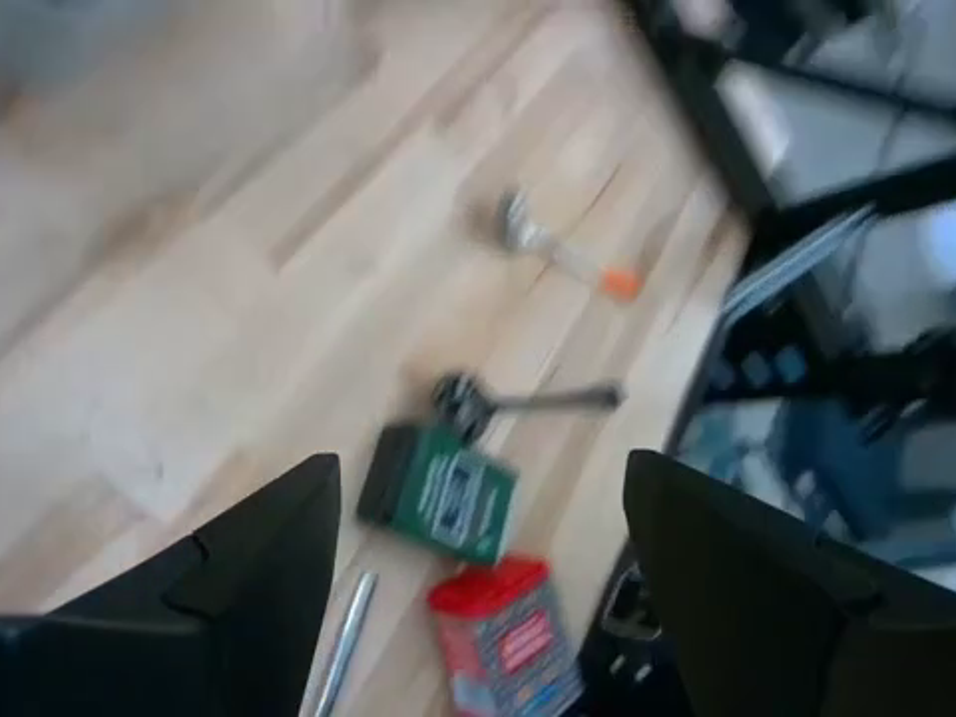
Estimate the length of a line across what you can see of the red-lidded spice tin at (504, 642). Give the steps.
True size ≈ 6.7 cm
Endpoints: (444, 659), (560, 628)
Apparent size = √((560 − 444)² + (659 − 628)²) = 120 px
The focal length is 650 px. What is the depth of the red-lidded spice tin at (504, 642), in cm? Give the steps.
Distance = focal length × true size ÷ apparent size = 650 × 6.7 ÷ 120 = 36.3 cm
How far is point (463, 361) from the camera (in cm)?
40.6
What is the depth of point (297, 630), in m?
0.082
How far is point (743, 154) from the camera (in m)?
0.649
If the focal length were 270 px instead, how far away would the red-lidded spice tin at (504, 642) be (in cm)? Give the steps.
Distance = focal length × true size ÷ apparent size = 270 × 6.7 ÷ 120 = 15.1 cm
